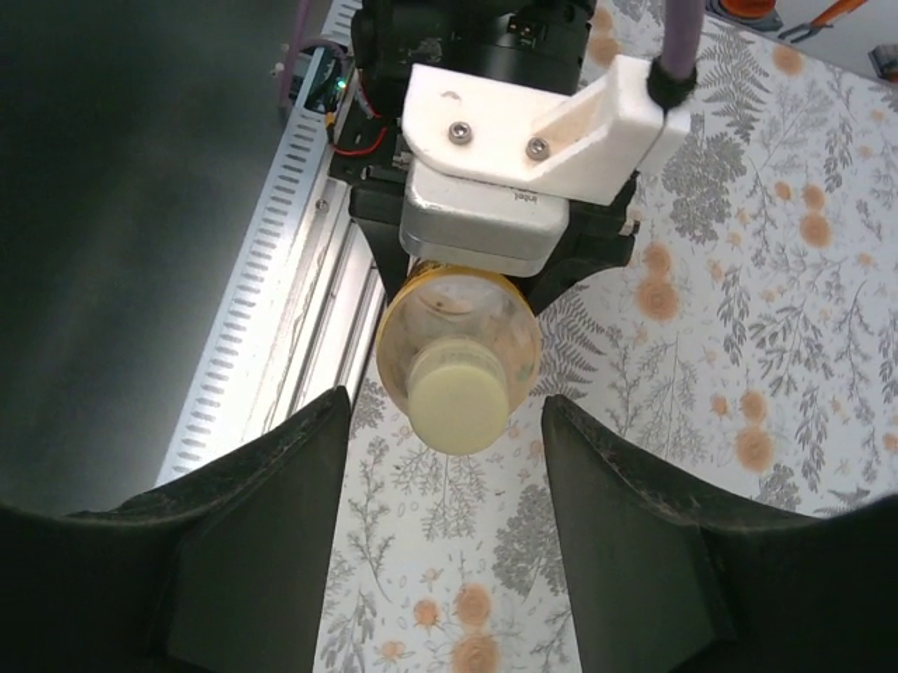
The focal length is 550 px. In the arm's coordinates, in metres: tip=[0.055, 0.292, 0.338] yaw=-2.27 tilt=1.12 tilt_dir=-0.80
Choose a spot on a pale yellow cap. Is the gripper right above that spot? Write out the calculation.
Pale yellow cap: pixel (456, 396)
Going straight down, the gripper lands at: (439, 408)
Error right in the image ≈ 0.005 m
Error up in the image ≈ 0.003 m
Image right, in the arm's axes = (cos(yaw), sin(yaw)) = (cos(-2.27), sin(-2.27)) = (-0.644, -0.765)
Image up, in the arm's axes = (-sin(yaw), cos(yaw)) = (0.765, -0.644)
Move = error right × image right + error up × image up = 0.005 × (-0.644, -0.765) + 0.003 × (0.765, -0.644) = (-0.001, -0.006) m
Target = tip + move = (0.055, 0.292) + (-0.001, -0.006) = (0.054, 0.286) m
Length of the move = √((-0.001)² + (-0.006)²) = 0.006 m
Lined up (within 0.02 m)? 0.006 < 0.02, so yes
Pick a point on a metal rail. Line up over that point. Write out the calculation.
Metal rail: pixel (288, 295)
Going straight down, the gripper lands at: (439, 408)
Error right in the image ≈ -0.074 m
Error up in the image ≈ 0.130 m
Image right, in the arm's axes = (cos(yaw), sin(yaw)) = (cos(-2.27), sin(-2.27)) = (-0.644, -0.765)
Image up, in the arm's axes = (-sin(yaw), cos(yaw)) = (0.765, -0.644)
Move = error right × image right + error up × image up = -0.074 × (-0.644, -0.765) + 0.130 × (0.765, -0.644) = (0.147, -0.027) m
Target = tip + move = (0.055, 0.292) + (0.147, -0.027) = (0.202, 0.265) m
Length of the move = √(0.147² + (-0.027)²) = 0.149 m
Lined up before the move (within 0.02 m)? 0.149 ≥ 0.02, so no
